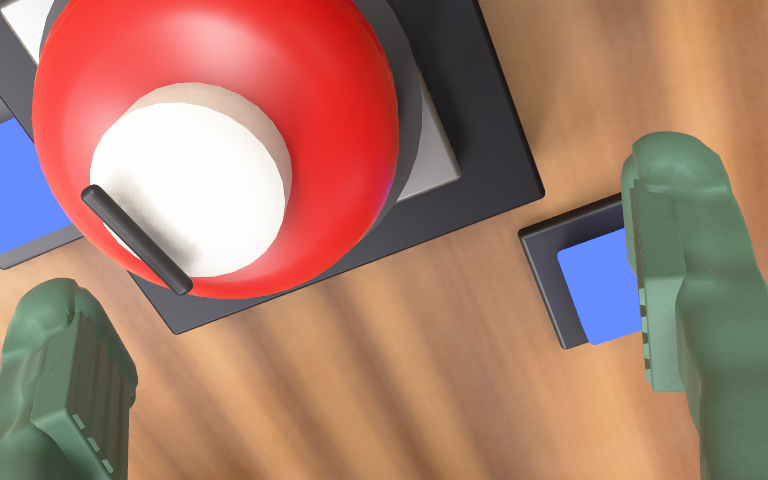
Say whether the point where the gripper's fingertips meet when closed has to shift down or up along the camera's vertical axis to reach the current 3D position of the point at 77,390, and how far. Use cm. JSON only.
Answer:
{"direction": "down", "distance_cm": 1.8}

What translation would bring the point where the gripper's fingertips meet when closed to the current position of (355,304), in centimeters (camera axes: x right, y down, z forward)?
(-0.6, 1.8, 12.0)

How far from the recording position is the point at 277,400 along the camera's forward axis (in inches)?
10.97

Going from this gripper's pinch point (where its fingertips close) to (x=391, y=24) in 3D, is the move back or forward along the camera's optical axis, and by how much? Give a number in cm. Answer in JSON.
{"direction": "forward", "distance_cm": 2.0}

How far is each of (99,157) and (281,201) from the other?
3.3cm

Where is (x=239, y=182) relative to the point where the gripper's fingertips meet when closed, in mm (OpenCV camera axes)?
(-21, -16, -14)

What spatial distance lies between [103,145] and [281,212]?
0.110 ft

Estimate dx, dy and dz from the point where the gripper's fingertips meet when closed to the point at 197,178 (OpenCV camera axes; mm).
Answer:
(-28, -16, -15)

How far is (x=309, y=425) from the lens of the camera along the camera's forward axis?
0.28 m

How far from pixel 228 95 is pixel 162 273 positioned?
0.04m

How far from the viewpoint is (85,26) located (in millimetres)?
130

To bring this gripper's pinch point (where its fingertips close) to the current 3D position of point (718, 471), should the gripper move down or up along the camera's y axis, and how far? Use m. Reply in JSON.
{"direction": "down", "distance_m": 0.018}

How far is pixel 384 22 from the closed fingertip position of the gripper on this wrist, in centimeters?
5.9

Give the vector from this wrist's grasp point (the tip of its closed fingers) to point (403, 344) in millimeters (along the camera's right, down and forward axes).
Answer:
(12, 35, 129)

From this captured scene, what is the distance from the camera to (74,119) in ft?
0.44

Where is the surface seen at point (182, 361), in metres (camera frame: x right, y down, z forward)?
(-0.079, 0.048, 0.269)

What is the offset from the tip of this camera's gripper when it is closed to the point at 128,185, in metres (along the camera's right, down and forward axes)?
(-0.041, -0.015, -0.014)

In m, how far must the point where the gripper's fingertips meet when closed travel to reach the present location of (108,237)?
0.06

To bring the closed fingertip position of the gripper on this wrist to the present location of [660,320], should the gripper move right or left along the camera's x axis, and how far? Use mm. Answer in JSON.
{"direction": "right", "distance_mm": 43}

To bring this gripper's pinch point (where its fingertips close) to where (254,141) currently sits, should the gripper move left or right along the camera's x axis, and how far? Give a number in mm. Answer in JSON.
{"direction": "left", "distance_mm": 19}
